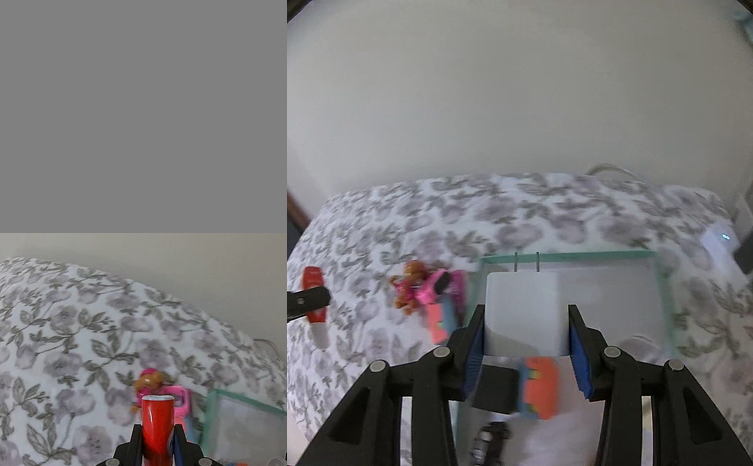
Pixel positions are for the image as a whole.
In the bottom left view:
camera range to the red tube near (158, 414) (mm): 96
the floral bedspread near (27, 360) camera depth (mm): 283
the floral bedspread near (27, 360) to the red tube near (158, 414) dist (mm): 296
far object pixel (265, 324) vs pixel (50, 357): pixel (265, 324)
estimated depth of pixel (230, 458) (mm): 239
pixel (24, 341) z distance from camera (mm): 303
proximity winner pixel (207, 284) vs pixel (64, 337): pixel (64, 337)
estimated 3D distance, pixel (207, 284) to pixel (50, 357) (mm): 391
